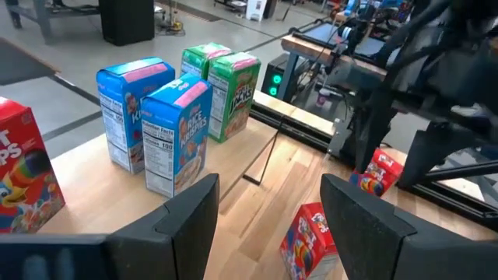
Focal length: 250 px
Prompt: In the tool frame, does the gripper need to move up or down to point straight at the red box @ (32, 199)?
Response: down

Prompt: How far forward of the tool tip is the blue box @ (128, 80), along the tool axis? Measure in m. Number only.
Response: 0.156

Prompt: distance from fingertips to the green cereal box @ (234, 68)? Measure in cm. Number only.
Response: 25.1

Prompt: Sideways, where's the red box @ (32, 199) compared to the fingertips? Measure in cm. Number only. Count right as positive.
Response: -20.1

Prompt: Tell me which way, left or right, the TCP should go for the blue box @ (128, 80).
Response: left

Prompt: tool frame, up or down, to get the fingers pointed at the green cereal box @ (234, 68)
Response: up

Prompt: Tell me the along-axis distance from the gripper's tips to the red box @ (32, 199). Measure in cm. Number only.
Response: 9.0

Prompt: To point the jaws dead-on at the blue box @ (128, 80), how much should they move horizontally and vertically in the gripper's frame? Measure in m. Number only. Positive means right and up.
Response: [-0.131, 0.028]

